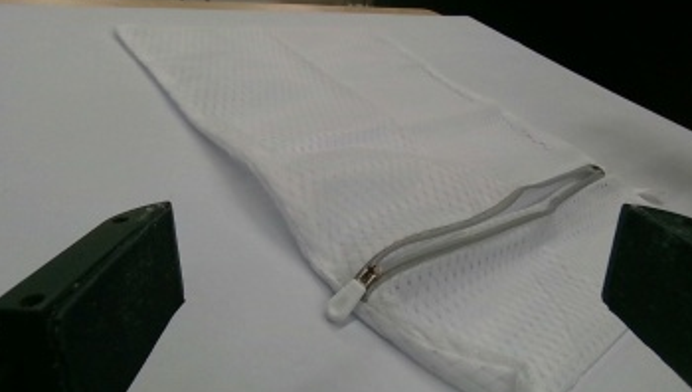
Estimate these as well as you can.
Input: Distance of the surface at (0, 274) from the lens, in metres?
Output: Estimated at 0.175 metres.
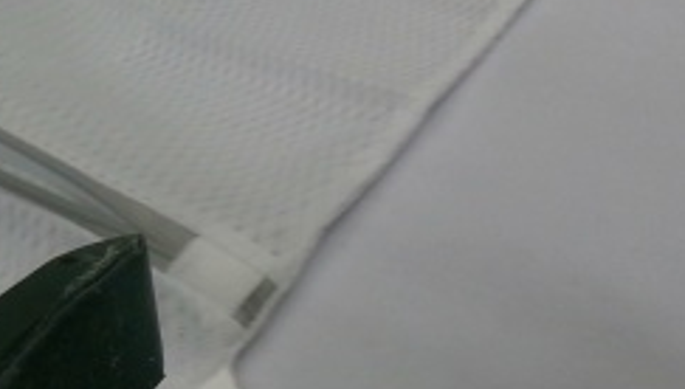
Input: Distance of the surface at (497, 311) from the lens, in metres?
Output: Estimated at 0.177 metres.
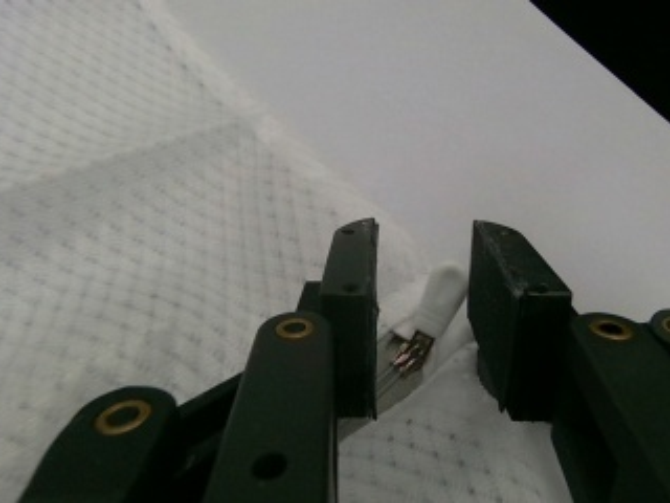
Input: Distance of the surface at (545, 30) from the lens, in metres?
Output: Estimated at 0.332 metres.
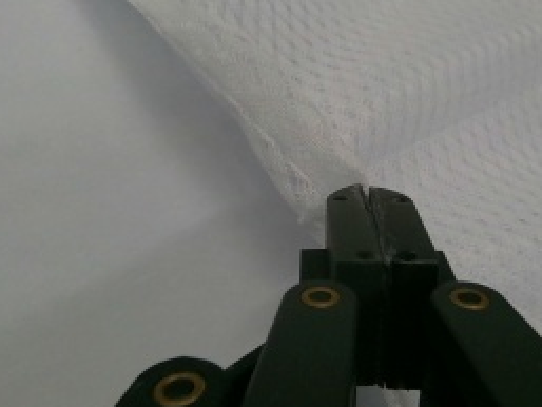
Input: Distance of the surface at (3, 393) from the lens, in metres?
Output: Estimated at 0.108 metres.
